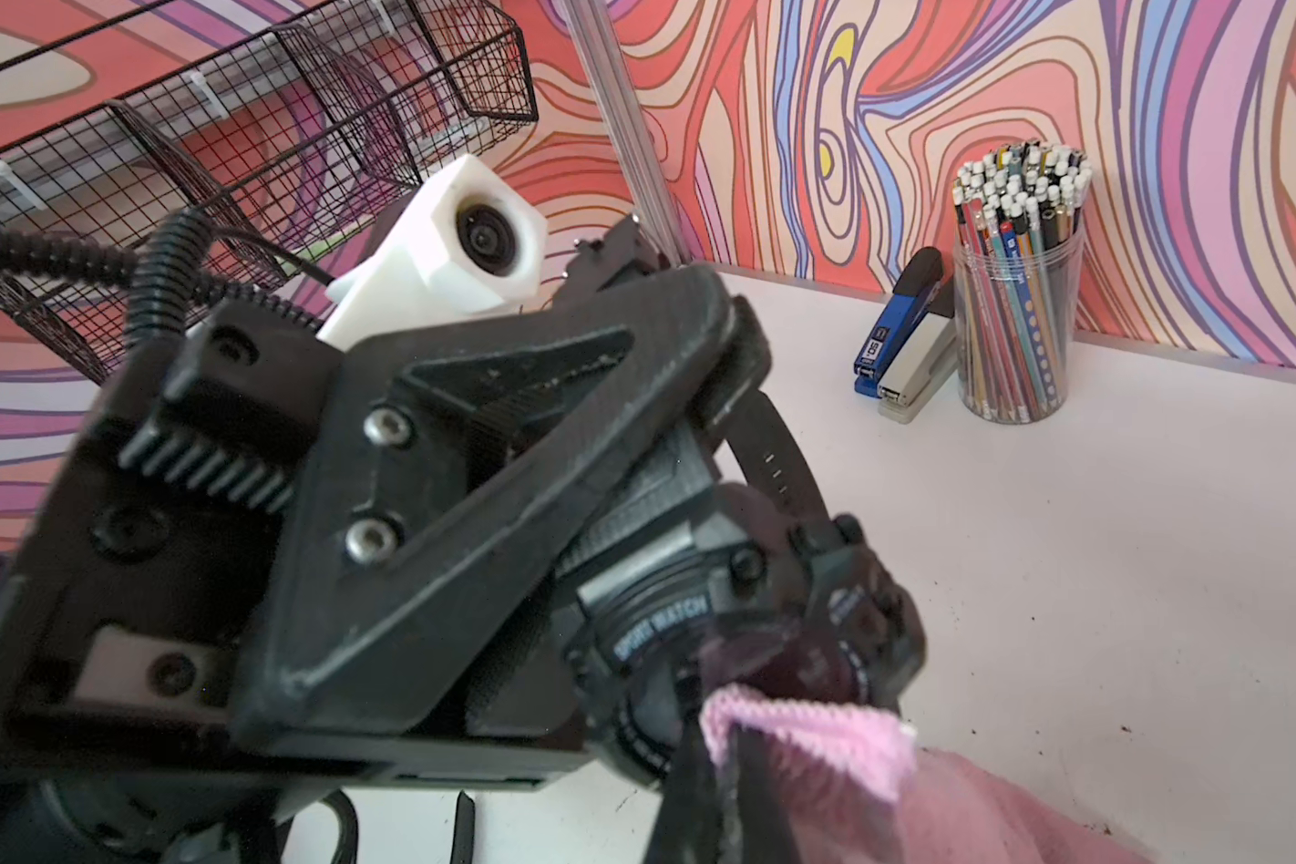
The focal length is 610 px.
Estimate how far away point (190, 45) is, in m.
0.470
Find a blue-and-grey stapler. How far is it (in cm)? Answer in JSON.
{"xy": [902, 336], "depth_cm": 56.7}
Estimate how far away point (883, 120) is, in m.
0.577
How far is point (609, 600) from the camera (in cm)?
9.3
